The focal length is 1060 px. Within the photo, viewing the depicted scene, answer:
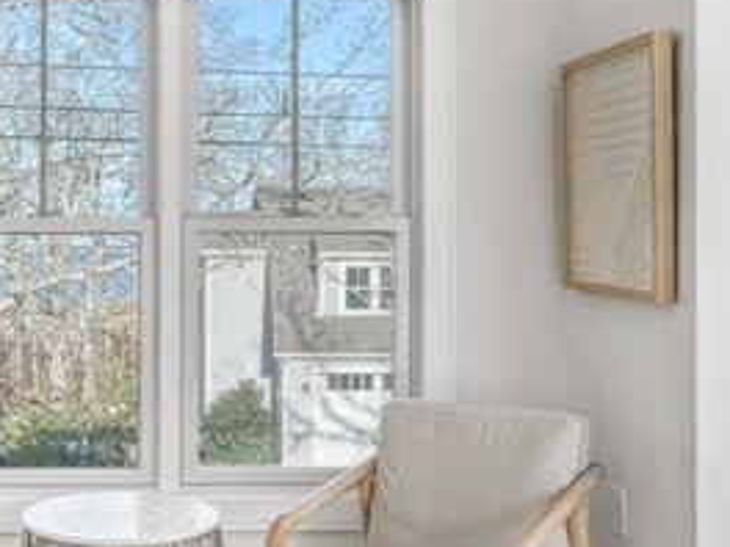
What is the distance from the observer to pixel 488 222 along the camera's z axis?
10.3 feet

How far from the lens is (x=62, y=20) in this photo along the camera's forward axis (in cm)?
296

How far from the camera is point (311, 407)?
3161 millimetres

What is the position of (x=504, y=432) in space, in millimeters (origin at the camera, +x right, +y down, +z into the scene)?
(332, 392, 2745)

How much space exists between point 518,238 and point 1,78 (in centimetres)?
156

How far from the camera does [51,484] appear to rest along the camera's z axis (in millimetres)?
2976

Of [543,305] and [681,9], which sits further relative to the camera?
[543,305]

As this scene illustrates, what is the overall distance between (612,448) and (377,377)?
678mm

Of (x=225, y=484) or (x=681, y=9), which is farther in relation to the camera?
(x=225, y=484)

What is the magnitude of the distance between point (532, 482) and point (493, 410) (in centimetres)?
22

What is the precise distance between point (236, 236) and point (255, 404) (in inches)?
19.7

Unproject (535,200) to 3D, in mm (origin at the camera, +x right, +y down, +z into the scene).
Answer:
(467, -210, 3141)

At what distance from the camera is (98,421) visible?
304cm

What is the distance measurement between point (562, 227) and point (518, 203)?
0.14 meters

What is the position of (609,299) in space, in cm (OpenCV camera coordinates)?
(61, 7, 289)

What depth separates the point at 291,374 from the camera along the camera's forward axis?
3150 mm

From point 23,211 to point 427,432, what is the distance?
1291 millimetres

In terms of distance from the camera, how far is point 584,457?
2728mm

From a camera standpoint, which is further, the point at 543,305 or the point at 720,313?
the point at 543,305

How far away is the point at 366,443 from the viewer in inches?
126

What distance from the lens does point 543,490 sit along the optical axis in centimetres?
266
